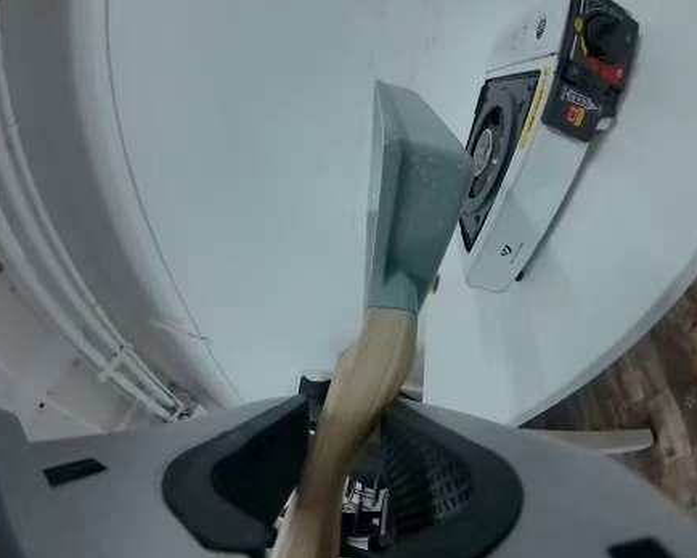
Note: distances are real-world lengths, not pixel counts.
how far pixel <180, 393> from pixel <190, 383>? 21.1 cm
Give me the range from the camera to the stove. 17.6 cm
